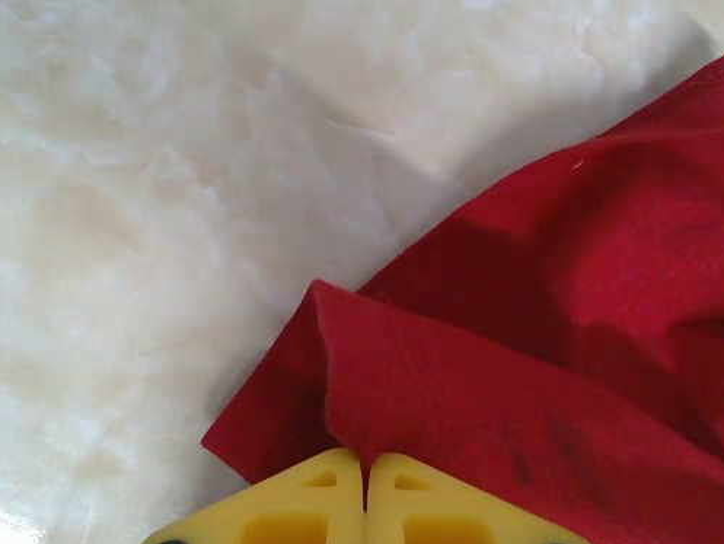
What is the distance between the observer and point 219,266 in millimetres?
174

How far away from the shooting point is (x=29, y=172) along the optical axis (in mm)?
159

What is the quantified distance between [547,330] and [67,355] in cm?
14.6

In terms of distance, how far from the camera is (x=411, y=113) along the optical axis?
0.19 m

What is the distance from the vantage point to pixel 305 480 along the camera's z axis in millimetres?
80

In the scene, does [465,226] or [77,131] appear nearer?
[77,131]

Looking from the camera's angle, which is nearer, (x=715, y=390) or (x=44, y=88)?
(x=44, y=88)

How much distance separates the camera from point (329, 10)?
17.9cm

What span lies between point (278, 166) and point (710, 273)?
5.84 inches

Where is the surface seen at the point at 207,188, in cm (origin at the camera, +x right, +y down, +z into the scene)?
(-4.6, -2.5, 17.2)

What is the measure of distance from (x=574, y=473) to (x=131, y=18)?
0.594ft

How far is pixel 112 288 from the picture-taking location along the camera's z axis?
0.17 m

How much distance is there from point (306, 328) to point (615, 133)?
12.7 centimetres

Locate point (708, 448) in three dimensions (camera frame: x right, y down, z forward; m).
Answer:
(0.114, 0.058, 0.187)

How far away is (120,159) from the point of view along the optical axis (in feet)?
0.54

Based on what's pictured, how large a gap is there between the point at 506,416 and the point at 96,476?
0.12 metres

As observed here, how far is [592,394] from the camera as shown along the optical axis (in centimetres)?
17.3

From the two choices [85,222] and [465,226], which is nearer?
[85,222]

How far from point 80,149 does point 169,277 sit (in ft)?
0.14

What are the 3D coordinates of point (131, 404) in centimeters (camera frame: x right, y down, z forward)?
(-6.8, 3.9, 16.9)

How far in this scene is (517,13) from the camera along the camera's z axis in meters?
0.20
